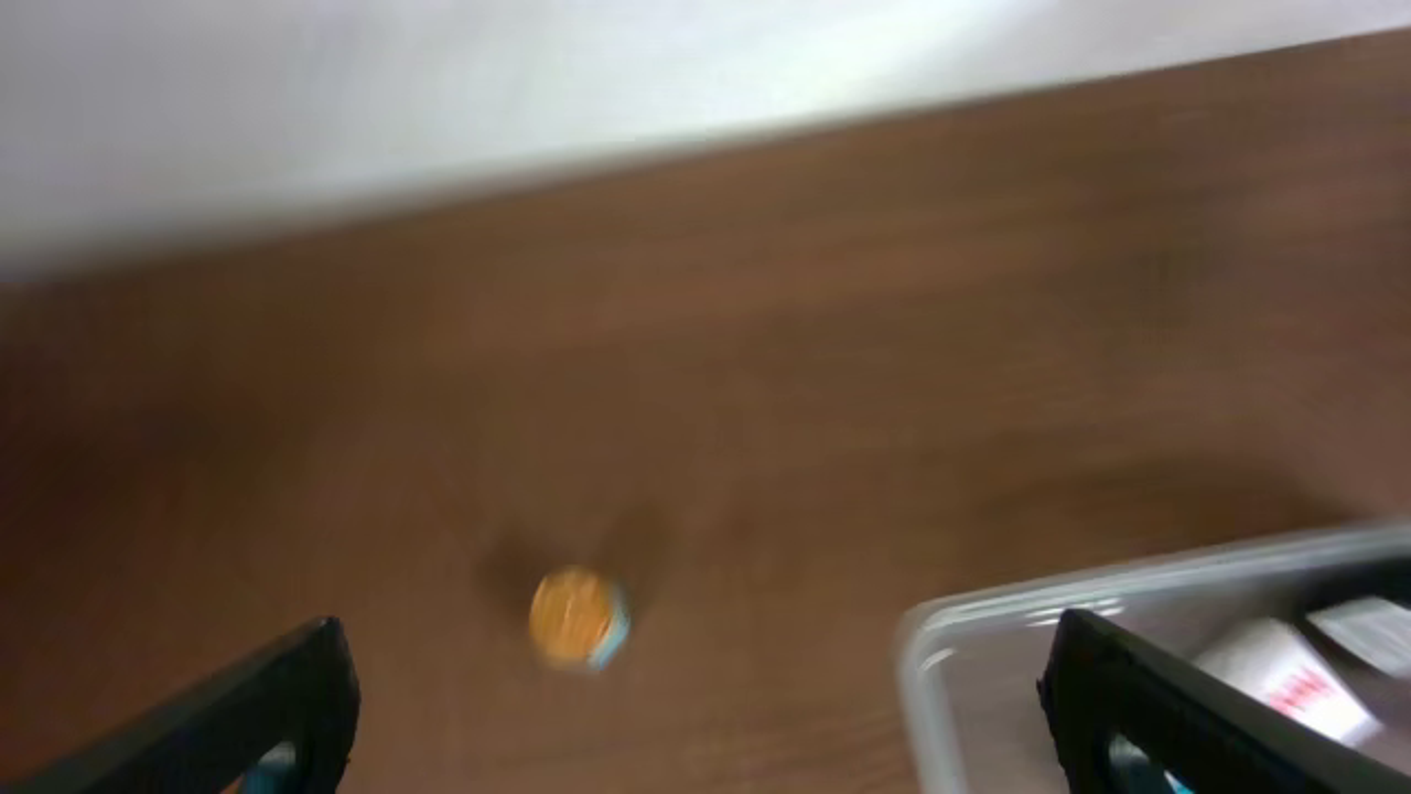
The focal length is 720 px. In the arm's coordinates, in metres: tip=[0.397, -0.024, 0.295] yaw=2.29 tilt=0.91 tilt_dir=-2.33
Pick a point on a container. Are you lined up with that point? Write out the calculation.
Container: at (973, 762)
Spot straight below the gripper: (765, 720)
Gap right in the picture: about 0.103 m
Gap up in the picture: about -0.018 m
Picture right, in the arm's axes = (cos(yaw), sin(yaw)) = (cos(2.29), sin(2.29)) = (-0.659, 0.752)
Picture up, in the arm's axes = (-sin(yaw), cos(yaw)) = (-0.752, -0.659)
Move = gap right * picture right + gap up * picture up = 0.103 * (-0.659, 0.752) + (-0.018) * (-0.752, -0.659) = (-0.054, 0.089) m
Target = tip + move = (0.397, -0.024) + (-0.054, 0.089) = (0.343, 0.065) m
Length of the move = sqrt((-0.054)^2 + 0.089^2) = 0.104 m
Lined up (within 0.02 m)? 0.104 >= 0.02, so no
